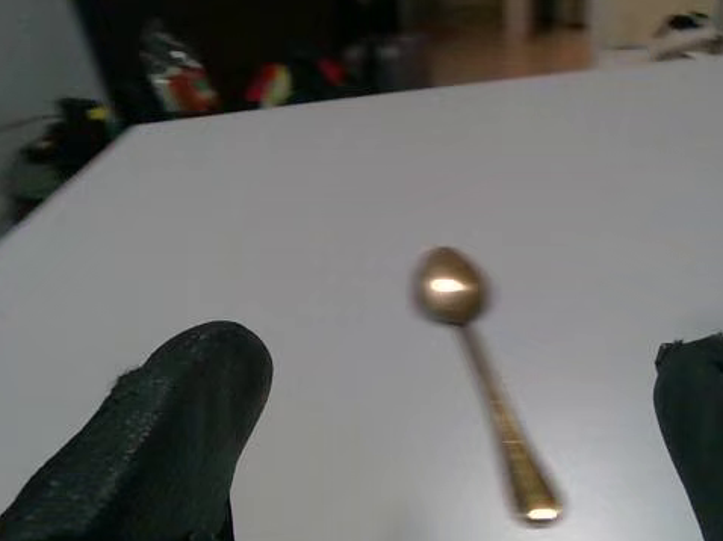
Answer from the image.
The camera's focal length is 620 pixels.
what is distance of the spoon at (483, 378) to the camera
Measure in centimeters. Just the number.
27.8
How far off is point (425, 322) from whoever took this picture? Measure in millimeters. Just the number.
322
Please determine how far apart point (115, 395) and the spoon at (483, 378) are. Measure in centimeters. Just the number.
22.2
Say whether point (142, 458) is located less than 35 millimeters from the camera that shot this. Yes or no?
no
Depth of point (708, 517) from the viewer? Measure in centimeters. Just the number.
8.2
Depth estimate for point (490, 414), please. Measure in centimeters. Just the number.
25.8
